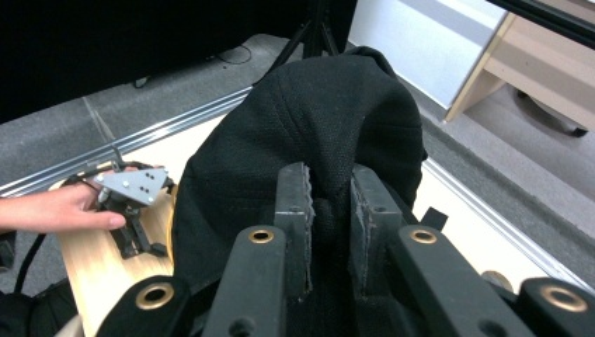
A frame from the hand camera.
distance from the surface at (278, 110) to the surface at (191, 134)?
Answer:
0.524 metres
distance from the surface at (101, 127) to the surface at (432, 268)?
Answer:
1.633 metres
distance from the surface at (449, 30) to the surface at (592, 93)?
Answer:
0.572 metres
